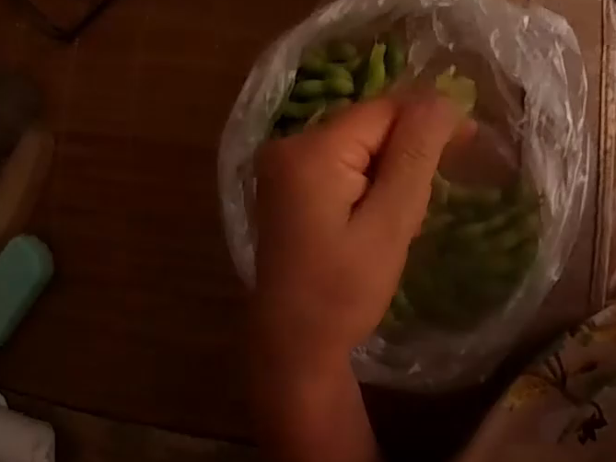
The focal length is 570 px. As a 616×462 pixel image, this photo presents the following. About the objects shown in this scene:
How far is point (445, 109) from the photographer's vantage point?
211 mm

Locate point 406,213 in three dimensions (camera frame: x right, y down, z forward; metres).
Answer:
(0.037, -0.007, 0.211)

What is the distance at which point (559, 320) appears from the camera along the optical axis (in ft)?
1.092

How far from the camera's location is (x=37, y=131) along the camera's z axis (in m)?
0.391

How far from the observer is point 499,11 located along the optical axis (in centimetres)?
31.8

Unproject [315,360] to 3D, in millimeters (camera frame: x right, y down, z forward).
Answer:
(2, 51, 220)

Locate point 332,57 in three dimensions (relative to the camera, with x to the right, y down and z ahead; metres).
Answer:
(0.013, -0.110, 0.352)

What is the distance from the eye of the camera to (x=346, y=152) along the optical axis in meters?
0.208

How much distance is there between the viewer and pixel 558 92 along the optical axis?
0.321 metres

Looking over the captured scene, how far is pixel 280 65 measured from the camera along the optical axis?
0.300 metres

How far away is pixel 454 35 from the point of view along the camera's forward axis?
13.40 inches

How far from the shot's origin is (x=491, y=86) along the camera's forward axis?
34.7cm
